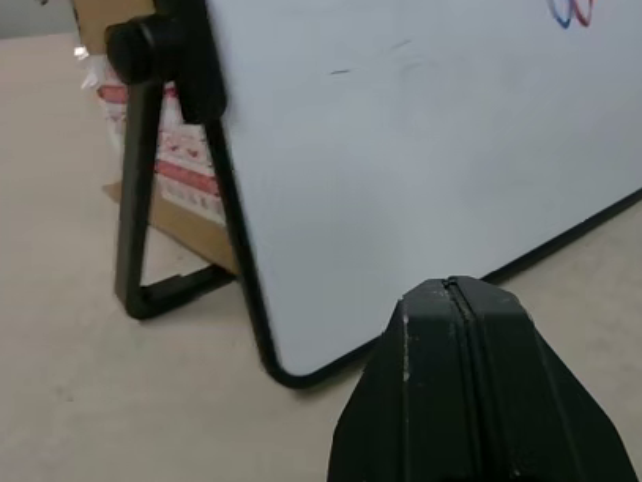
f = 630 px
**If I'm looking through this camera, how far away is pixel [182, 84] (cm)? A rough figure will do. Format: JSON**
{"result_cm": 15}

**Find the distance between the whiteboard located at [431, 104] and the camera. Give it in cm. A rough figure will do. Format: JSON**
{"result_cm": 19}

**In this picture, how far from the camera is pixel [317, 16] (cm)? A rough figure will do. Format: JSON**
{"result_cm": 16}

**What's the front-to-back distance from pixel [480, 430] to pixel [606, 255], relative to the camera (cm)? A rough figure will do. Format: JSON**
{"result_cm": 18}

**How far is pixel [14, 318] from me, looking through this camera (cm)? A rough figure will do. Format: JSON**
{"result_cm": 24}

**What's the z-distance of pixel [149, 352] from the camera (cm)? A rough figure will do. Format: JSON**
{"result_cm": 22}

**Say the depth of pixel [55, 317]. Give it in cm. A rough figure will do. Format: JSON**
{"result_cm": 24}

